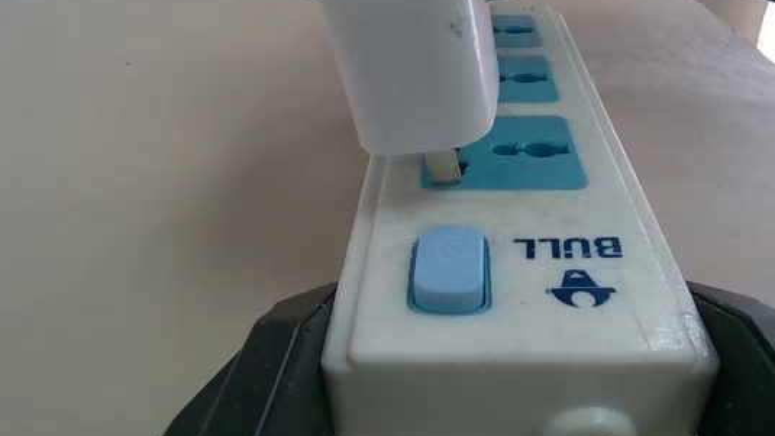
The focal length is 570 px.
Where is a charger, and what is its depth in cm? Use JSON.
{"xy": [407, 32], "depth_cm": 8.6}
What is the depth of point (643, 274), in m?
0.095
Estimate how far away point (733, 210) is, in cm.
17.1
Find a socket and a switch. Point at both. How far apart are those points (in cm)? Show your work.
Socket: pixel (523, 154), depth ≈ 12.7 cm
Switch: pixel (451, 271), depth ≈ 9.1 cm
Gap across the image ≈ 3.0 cm
Depth gap = 12.7 - 9.1 = 3.6 cm
Straight-line distance = √(gap across the image² + depth gap²) = √(3.0² + 3.6²) = 4.7 cm
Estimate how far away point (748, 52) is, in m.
0.271
